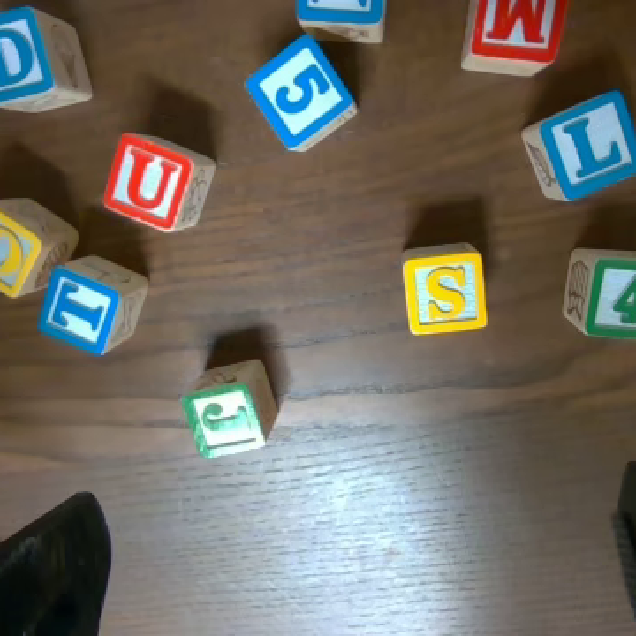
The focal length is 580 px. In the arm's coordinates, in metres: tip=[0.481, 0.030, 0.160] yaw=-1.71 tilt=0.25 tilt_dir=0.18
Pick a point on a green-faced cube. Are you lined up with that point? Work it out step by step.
Green-faced cube: pixel (620, 281)
Where the gripper would land: (374, 322)
Error right in the image ~ 0.094 m
Error up in the image ~ 0.024 m
Image right, in the arm's axes = (cos(yaw), sin(yaw)) = (cos(-1.71), sin(-1.71)) = (-0.139, -0.990)
Image up, in the arm's axes = (-sin(yaw), cos(yaw)) = (0.990, -0.139)
Move = error right * image right + error up * image up = 0.094 * (-0.139, -0.990) + 0.024 * (0.990, -0.139) = (0.011, -0.096) m
New position = tip + move = (0.481, 0.030) + (0.011, -0.096) = (0.492, -0.066) m
Distance to move = sqrt(0.011**2 + (-0.096)**2) = 0.097 m
Lined up (within 0.02 m)? 0.097 >= 0.02, so no
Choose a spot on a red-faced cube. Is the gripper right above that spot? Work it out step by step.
Red-faced cube: pixel (161, 175)
Where the gripper would land: (374, 322)
Error right in the image ~ -0.081 m
Error up in the image ~ 0.062 m
Image right, in the arm's axes = (cos(yaw), sin(yaw)) = (cos(-1.71), sin(-1.71)) = (-0.139, -0.990)
Image up, in the arm's axes = (-sin(yaw), cos(yaw)) = (0.990, -0.139)
Move = error right * image right + error up * image up = -0.081 * (-0.139, -0.990) + 0.062 * (0.990, -0.139) = (0.073, 0.072) m
New position = tip + move = (0.481, 0.030) + (0.073, 0.072) = (0.554, 0.102) m
Distance to move = sqrt(0.073**2 + 0.072**2) = 0.103 m
Lined up (within 0.02 m)? 0.103 >= 0.02, so no
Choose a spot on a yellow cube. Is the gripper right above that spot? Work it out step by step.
Yellow cube: pixel (20, 241)
Where the gripper would land: (374, 322)
Error right in the image ~ -0.142 m
Error up in the image ~ 0.037 m
Image right, in the arm's axes = (cos(yaw), sin(yaw)) = (cos(-1.71), sin(-1.71)) = (-0.139, -0.990)
Image up, in the arm's axes = (-sin(yaw), cos(yaw)) = (0.990, -0.139)
Move = error right * image right + error up * image up = -0.142 * (-0.139, -0.990) + 0.037 * (0.990, -0.139) = (0.056, 0.135) m
New position = tip + move = (0.481, 0.030) + (0.056, 0.135) = (0.537, 0.165) m
Distance to move = sqrt(0.056**2 + 0.135**2) = 0.146 m
Lined up (within 0.02 m)? 0.146 >= 0.02, so no
